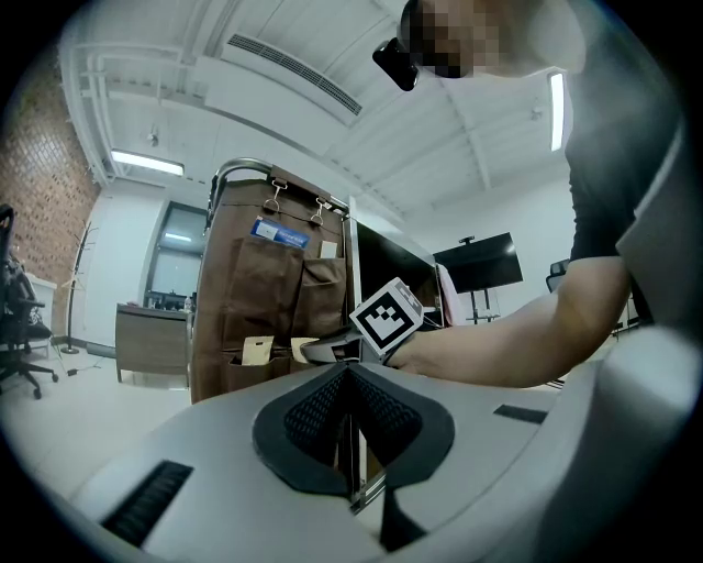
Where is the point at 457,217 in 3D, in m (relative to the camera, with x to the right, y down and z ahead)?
(2.044, -1.227, 2.776)

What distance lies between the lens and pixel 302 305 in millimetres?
282

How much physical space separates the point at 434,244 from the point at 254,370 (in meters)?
3.341

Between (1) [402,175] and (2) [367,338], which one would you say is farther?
(1) [402,175]

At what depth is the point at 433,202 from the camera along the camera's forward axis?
9.889ft

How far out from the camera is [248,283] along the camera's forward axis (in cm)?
23.1

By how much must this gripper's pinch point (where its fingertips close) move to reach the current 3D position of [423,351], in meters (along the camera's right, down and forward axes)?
(0.087, 0.040, 0.090)

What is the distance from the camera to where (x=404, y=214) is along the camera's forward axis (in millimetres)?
3488

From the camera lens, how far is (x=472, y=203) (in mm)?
2624

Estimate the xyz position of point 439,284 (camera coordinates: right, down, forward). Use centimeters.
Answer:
(48.7, 2.0, 85.3)

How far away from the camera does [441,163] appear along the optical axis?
211.2 centimetres

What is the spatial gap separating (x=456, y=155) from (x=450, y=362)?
9.966ft

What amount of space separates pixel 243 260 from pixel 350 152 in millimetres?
2544

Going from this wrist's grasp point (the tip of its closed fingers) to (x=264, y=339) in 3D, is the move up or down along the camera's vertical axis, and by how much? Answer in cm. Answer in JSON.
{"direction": "down", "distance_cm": 3.8}

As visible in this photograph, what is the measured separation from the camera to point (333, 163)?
2149mm

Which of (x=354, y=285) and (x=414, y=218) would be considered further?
(x=414, y=218)

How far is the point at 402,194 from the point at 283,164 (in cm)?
212.8

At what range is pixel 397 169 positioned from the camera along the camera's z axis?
2337 millimetres

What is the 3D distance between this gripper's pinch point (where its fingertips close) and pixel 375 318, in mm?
90

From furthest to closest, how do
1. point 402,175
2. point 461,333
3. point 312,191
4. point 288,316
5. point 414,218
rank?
1. point 414,218
2. point 402,175
3. point 312,191
4. point 288,316
5. point 461,333

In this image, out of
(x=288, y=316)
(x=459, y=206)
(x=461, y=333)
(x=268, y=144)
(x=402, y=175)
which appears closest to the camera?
(x=461, y=333)

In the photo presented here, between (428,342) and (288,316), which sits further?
(288,316)

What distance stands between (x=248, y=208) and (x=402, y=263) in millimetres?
648

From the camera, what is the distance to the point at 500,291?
7.018ft

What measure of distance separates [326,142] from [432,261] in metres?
1.942

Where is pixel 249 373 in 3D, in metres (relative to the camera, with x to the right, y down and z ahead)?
(-0.150, 0.137, 0.203)

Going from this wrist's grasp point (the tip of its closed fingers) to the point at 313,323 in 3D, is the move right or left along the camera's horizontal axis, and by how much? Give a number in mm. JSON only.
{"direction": "left", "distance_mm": 80}
